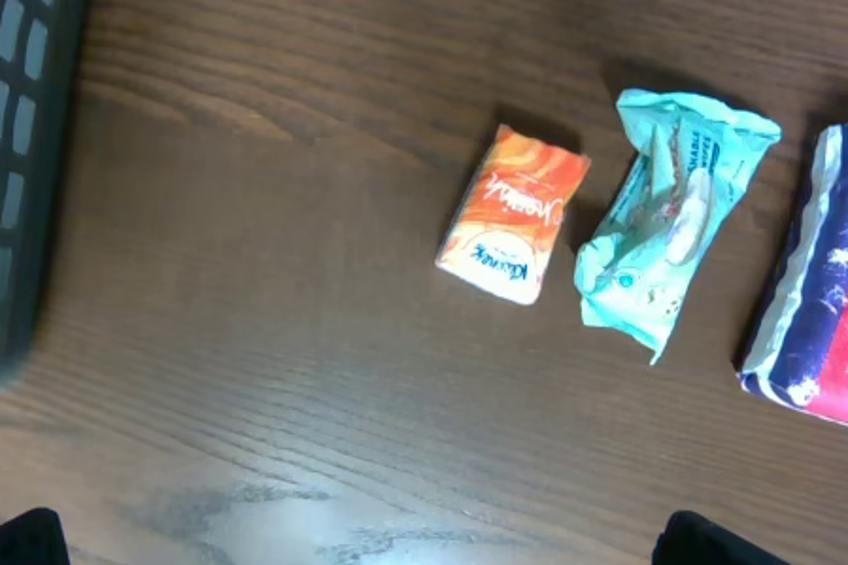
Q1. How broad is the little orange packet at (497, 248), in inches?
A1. Around 1.8 inches.

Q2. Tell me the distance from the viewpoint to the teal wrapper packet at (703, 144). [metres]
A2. Around 0.270 metres.

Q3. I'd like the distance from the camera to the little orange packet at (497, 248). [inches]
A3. Around 11.3 inches.

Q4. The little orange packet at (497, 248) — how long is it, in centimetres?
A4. Around 7.2 centimetres.

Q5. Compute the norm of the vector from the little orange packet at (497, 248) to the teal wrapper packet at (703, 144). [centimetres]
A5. Around 10.0 centimetres.

